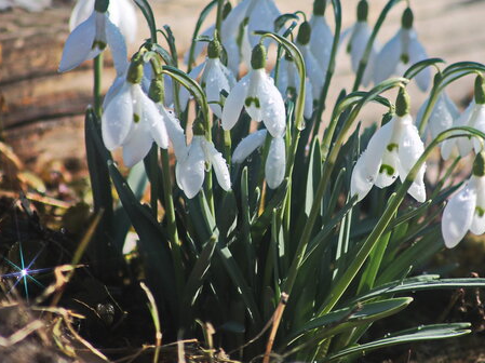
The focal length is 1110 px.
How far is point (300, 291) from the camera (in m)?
0.375
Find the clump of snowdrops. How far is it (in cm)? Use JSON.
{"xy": [286, 167], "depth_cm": 36.5}
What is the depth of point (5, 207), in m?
0.423
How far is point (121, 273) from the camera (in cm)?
41.2
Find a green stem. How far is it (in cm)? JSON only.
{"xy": [172, 226], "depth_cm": 36.1}
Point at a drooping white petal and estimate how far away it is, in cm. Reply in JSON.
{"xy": [369, 162], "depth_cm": 33.0}
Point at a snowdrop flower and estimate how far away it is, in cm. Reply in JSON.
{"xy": [391, 156], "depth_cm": 33.0}
